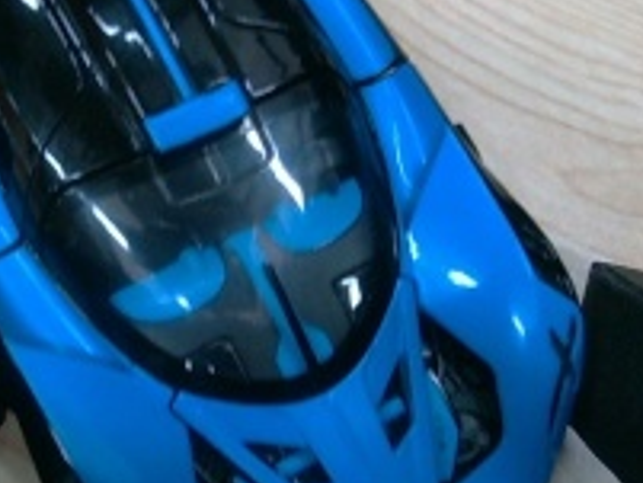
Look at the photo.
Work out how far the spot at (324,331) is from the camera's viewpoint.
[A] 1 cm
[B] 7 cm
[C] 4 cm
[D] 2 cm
[B] 7 cm
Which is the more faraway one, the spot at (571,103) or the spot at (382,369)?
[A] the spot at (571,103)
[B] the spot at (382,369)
[A] the spot at (571,103)
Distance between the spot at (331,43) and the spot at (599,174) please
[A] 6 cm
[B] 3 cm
[A] 6 cm
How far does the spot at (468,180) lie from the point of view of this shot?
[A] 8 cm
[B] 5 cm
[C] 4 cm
[A] 8 cm
